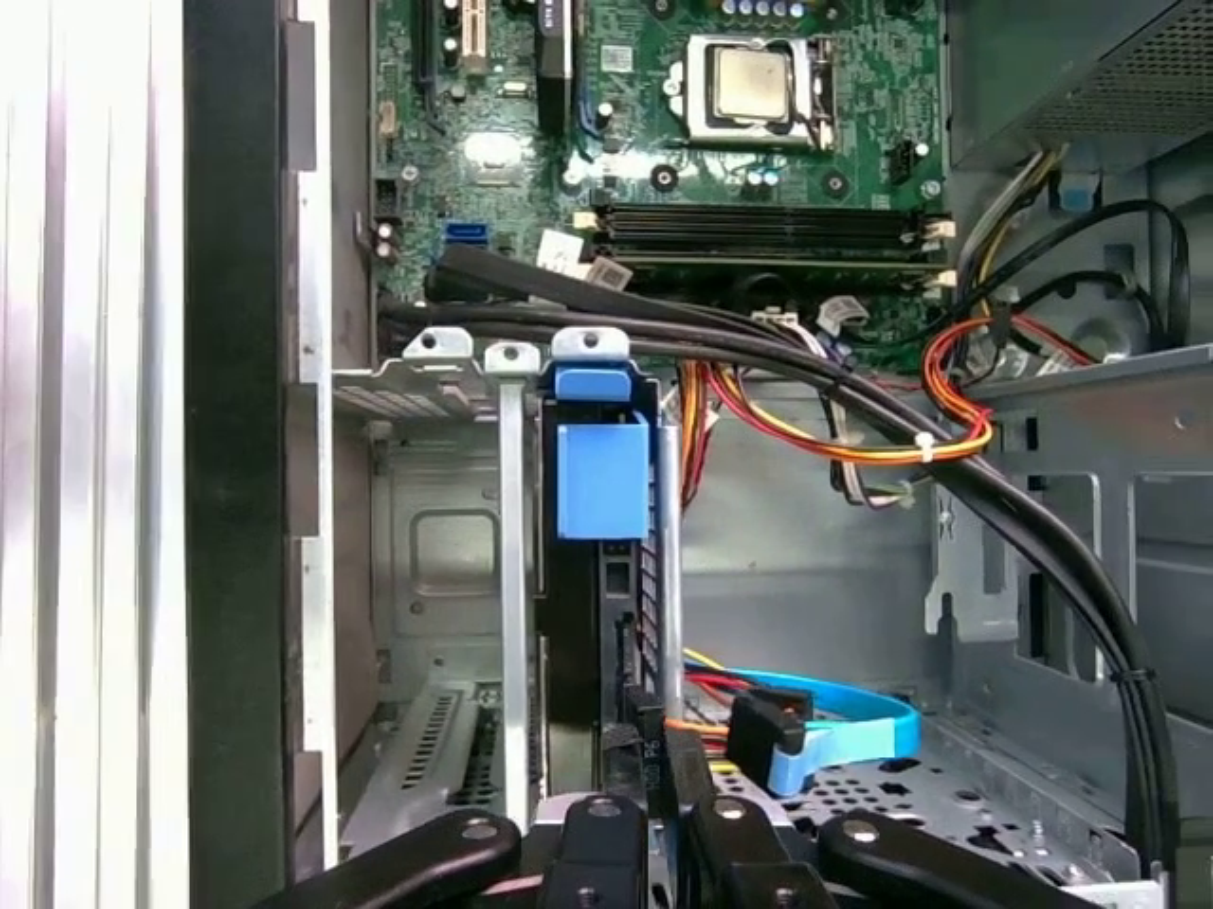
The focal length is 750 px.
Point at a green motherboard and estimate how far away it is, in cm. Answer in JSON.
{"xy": [706, 124], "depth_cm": 31.3}
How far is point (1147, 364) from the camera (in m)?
0.216
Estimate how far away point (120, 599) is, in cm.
31.0
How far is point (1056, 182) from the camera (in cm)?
34.2
